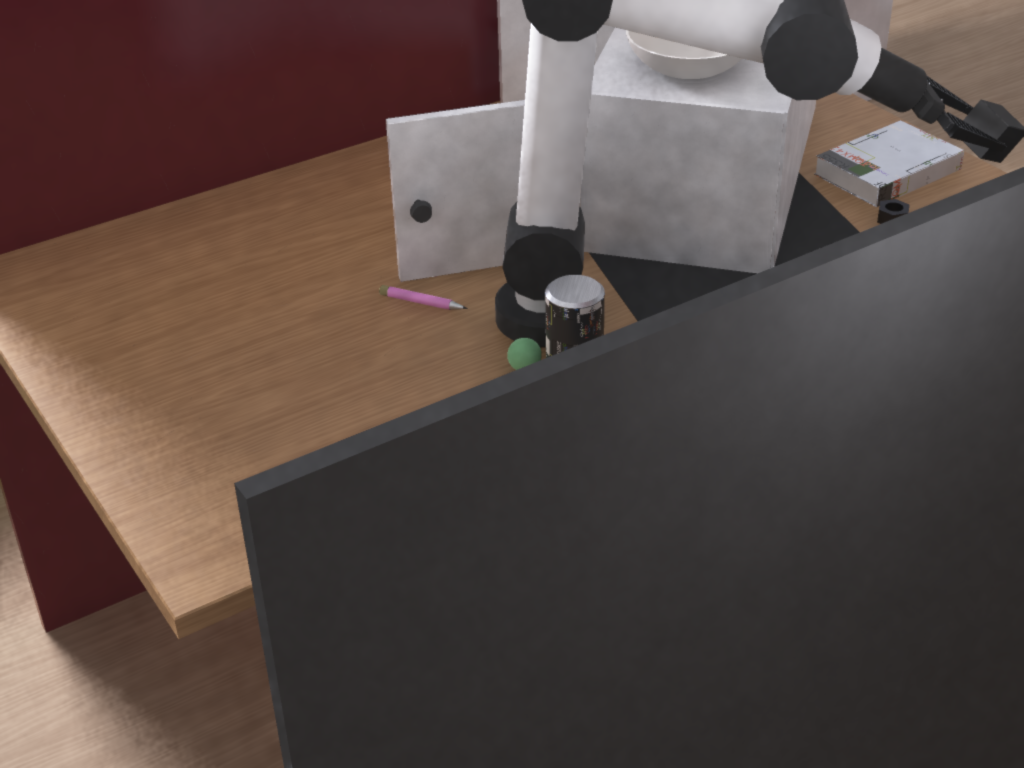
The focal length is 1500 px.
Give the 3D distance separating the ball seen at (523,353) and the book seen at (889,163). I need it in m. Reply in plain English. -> It's about 0.67 meters.
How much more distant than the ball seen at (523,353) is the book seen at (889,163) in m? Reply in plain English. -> Something like 0.35 meters.
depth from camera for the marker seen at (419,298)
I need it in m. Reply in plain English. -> 1.86 meters, roughly.
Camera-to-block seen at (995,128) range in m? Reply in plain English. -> Around 1.62 meters.
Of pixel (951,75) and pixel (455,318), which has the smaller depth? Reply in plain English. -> I'd say pixel (455,318).
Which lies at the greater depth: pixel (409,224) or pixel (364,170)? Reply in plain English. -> Farther: pixel (364,170)
